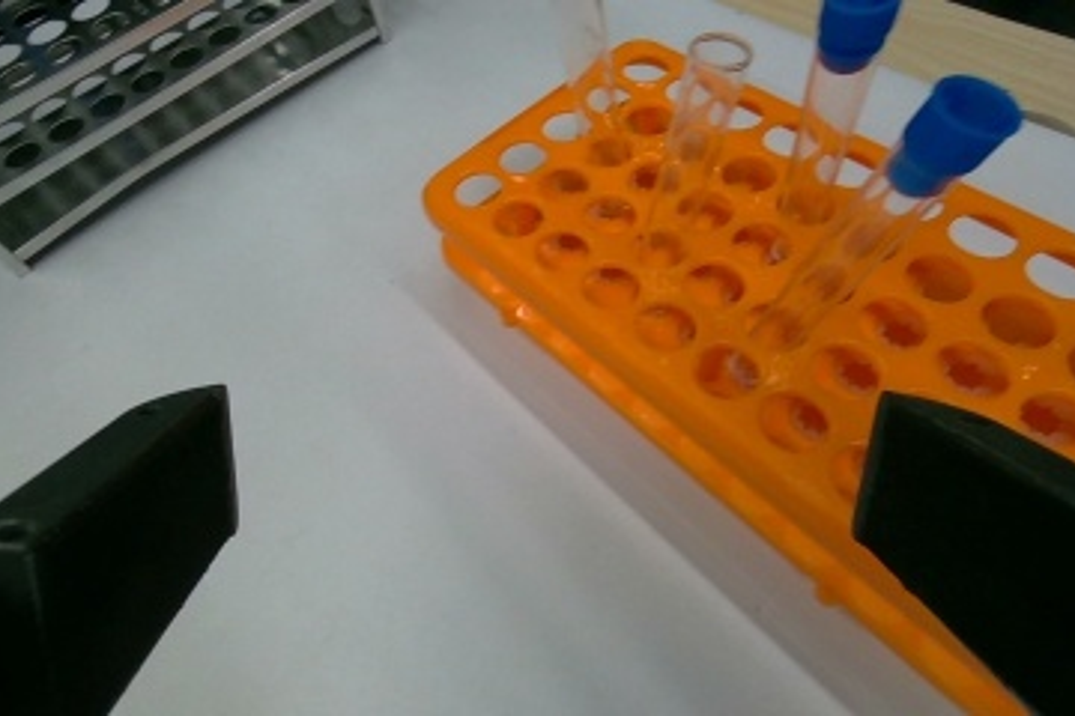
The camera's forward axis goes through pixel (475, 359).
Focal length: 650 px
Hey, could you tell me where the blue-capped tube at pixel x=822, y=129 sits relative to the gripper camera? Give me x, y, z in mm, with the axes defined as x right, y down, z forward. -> (93, -62, 172)
